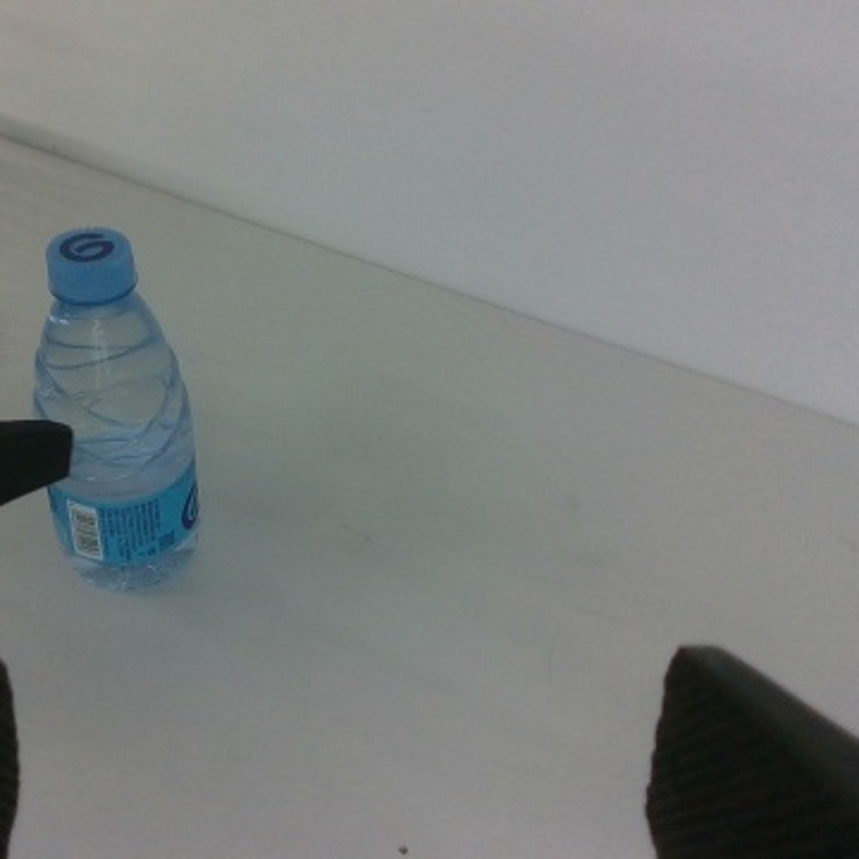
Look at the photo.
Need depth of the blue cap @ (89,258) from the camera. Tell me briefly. 39.2 cm from the camera.
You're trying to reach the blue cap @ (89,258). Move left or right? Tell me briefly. Left.
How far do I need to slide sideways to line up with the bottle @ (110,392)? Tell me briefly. Maybe 7.5 cm to the left.
